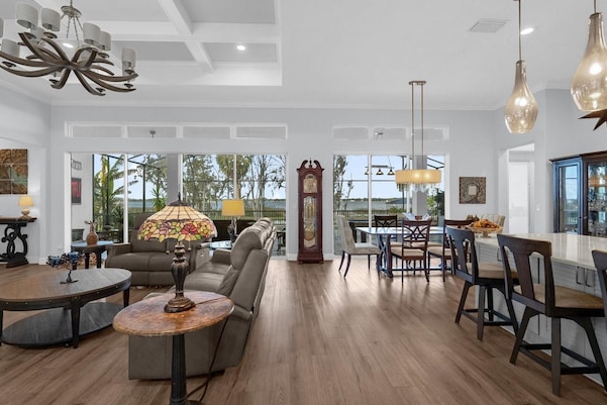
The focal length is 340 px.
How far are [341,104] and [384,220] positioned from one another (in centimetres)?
253

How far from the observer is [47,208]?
6.75m

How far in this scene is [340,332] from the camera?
10.7ft

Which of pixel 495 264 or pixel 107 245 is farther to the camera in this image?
pixel 107 245

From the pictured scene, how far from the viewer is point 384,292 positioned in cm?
467

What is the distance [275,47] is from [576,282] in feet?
15.5

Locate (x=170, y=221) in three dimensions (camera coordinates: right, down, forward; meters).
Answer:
(-0.76, 0.11, 1.93)

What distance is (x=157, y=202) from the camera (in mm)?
7673

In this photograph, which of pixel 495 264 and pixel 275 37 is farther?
pixel 275 37

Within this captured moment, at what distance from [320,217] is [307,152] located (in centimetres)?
141

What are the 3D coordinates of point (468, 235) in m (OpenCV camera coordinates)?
(1.45, 0.29, 2.99)

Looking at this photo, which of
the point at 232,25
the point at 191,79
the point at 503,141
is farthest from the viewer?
the point at 503,141

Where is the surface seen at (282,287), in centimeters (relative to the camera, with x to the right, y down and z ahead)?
(-31, 124, 495)

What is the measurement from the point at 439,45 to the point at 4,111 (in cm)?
704

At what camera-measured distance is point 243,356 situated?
9.08ft

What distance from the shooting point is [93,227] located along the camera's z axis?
5198 mm

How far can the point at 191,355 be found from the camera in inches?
93.9

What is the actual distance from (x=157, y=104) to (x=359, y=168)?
4.48 meters

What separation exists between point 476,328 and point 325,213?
157 inches

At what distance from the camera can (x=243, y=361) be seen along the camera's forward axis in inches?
106

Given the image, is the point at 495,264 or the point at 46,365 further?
the point at 495,264

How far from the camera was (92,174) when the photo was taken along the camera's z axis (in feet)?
25.3

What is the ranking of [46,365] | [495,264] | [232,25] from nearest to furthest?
[46,365]
[495,264]
[232,25]
